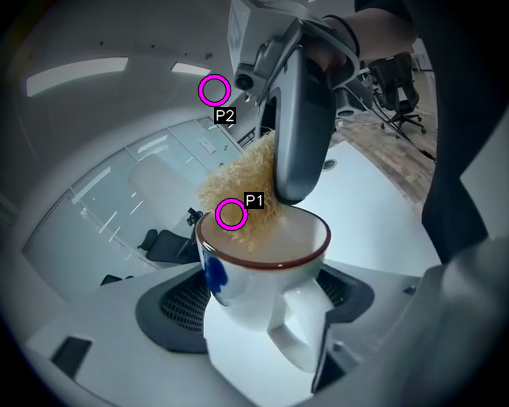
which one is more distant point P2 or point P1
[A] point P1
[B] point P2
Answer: B
